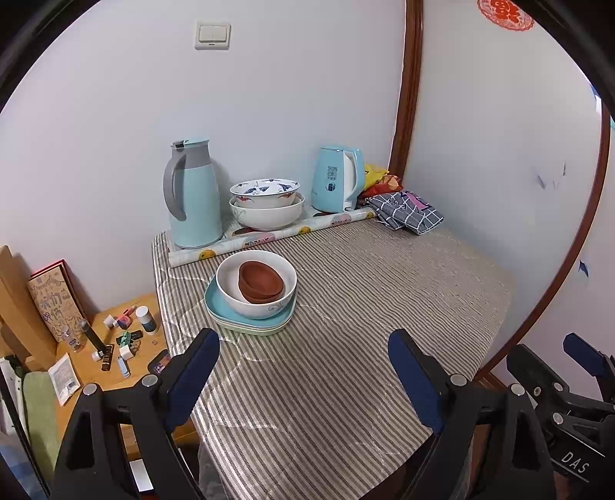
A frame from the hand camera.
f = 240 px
In camera coordinates, the spot at (115, 358) has a depth of 410 mm.
Of the brown bowls at (260, 284) and the spot at (288, 148), the one sitting further away is the spot at (288, 148).
Measured in 3D, the distance from the spot at (226, 415) to the brown bowls at (260, 284) is 202 mm.
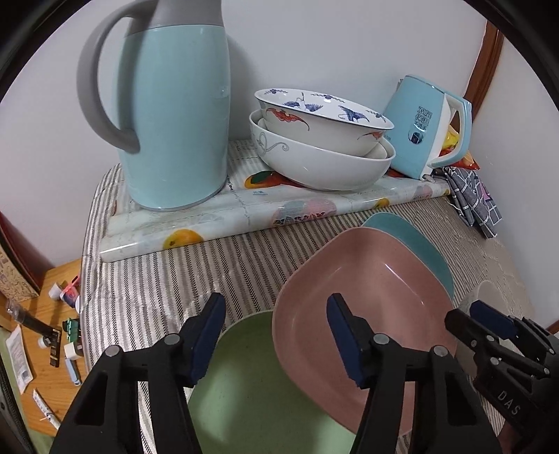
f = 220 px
In camera coordinates, the pink plate at (367, 307) has a depth of 151 mm.
Of the green plate at (252, 391) and the spot at (165, 255), the one sitting further away is the spot at (165, 255).
Measured in 3D, the distance from the green plate at (252, 391) to the pink plate at (367, 307) is 107 mm.
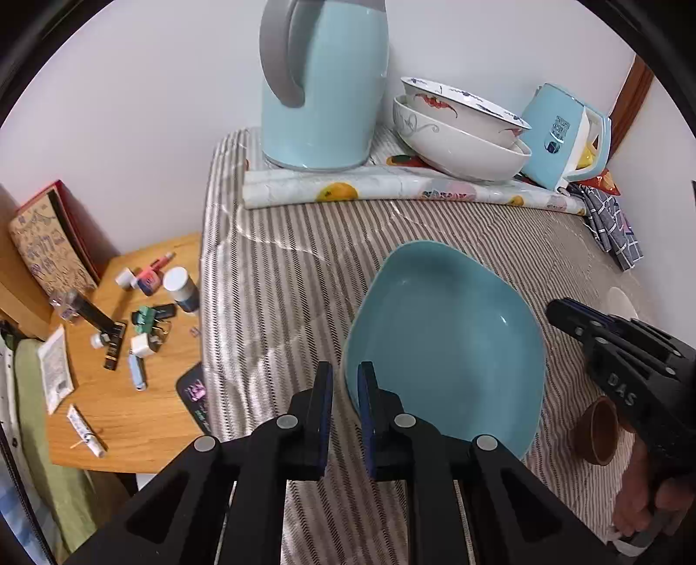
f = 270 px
In camera coordinates, the wooden side table at (161, 413) has a depth of 266 mm.
Of the spot at (163, 381) and the spot at (215, 308), the one sitting further away is the spot at (163, 381).
Measured in 3D, the distance from the teal squarish plate at (448, 343) to the spot at (163, 381) is 341 mm.
